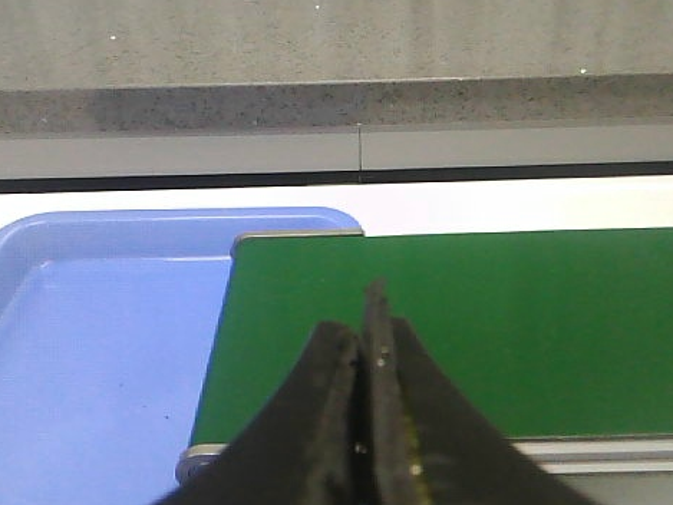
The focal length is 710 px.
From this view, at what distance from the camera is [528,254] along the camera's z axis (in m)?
0.40

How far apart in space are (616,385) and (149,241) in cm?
32.5

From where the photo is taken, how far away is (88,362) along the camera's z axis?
434 mm

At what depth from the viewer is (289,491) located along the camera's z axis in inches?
2.62

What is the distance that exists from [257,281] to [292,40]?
29.8cm

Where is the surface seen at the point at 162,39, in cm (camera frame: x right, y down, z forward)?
(-15.1, -18.6, 61.4)

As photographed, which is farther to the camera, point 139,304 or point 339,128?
point 339,128

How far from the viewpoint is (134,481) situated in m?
0.37

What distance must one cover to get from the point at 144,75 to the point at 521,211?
31.4 cm

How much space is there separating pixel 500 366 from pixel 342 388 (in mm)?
254

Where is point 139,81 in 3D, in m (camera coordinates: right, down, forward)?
(-0.151, -0.132, 0.545)

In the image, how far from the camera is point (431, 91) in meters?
0.54

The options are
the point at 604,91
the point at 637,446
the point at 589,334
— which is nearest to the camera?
the point at 637,446

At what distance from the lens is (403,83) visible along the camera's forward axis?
1.753 ft

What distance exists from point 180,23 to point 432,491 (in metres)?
0.65

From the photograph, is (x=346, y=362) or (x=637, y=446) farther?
(x=637, y=446)

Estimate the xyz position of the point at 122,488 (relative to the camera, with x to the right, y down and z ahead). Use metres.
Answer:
(-0.105, 0.116, 0.363)

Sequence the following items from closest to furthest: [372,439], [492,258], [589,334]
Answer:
[372,439]
[589,334]
[492,258]

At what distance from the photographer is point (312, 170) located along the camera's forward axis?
1.932 ft

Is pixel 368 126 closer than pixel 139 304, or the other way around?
pixel 139 304

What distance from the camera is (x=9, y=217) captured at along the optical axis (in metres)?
0.56

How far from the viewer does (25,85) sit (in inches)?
21.41
